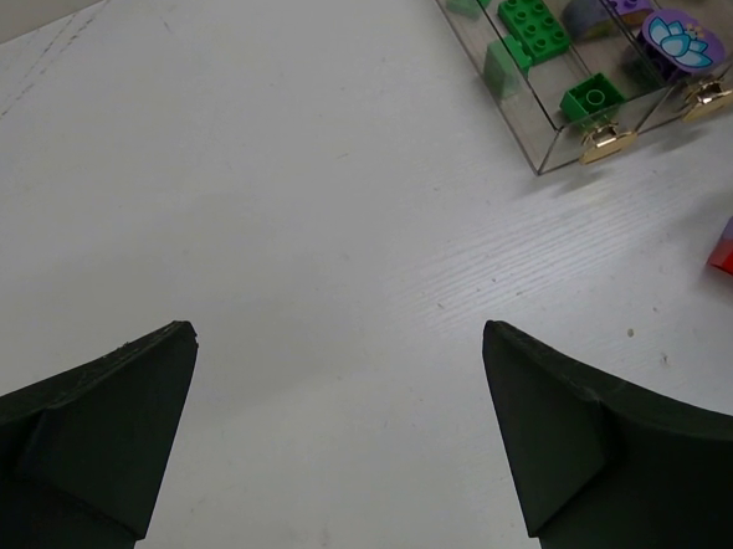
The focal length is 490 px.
Measuring sideways from the brass latch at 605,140, which edge of the frame, left or right, could a ruler reach in the shortest distance?
Answer: right
If a divider is placed between the brass latch and the green brick at 462,4, on which side of it in the image does the green brick at 462,4 end up, right or left?
Answer: left
